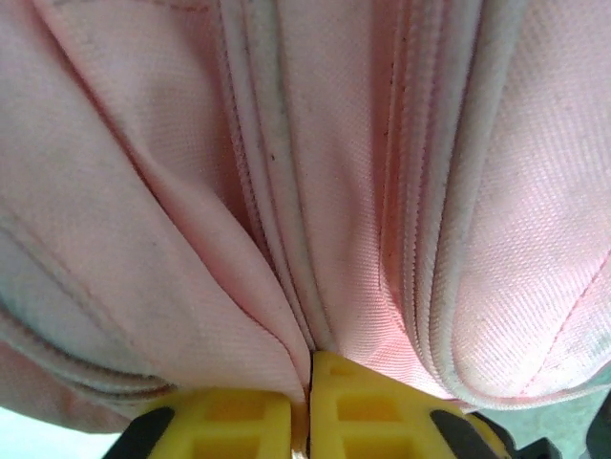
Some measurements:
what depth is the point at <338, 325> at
It's 95 millimeters away.
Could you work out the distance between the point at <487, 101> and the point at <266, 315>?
About 55 millimeters.
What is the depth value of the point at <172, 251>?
I'd estimate 67 millimeters.
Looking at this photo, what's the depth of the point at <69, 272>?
60 millimeters from the camera.
